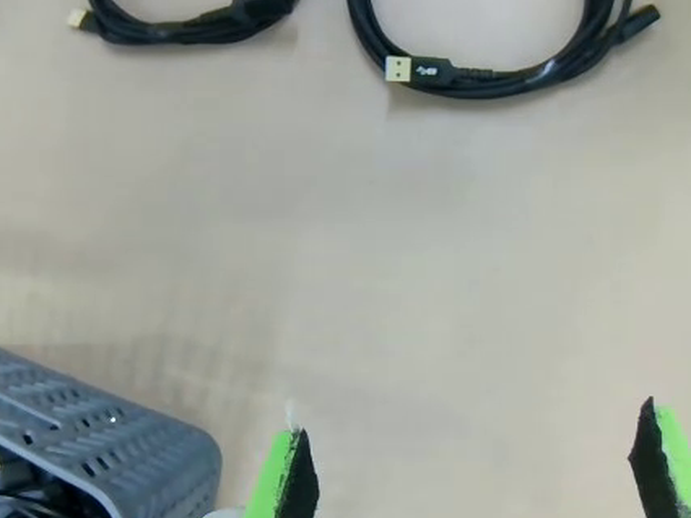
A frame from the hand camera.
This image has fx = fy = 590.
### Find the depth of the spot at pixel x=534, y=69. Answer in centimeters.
The camera is 29.1 centimeters from the spot at pixel x=534, y=69.

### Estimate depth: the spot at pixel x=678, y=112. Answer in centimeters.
Somewhere near 28.9 centimeters.

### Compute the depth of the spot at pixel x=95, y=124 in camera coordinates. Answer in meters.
0.347 meters, roughly.

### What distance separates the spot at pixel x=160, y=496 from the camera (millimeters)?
About 238 millimeters from the camera.

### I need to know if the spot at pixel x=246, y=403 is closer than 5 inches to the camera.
No

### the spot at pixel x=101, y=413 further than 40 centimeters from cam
No

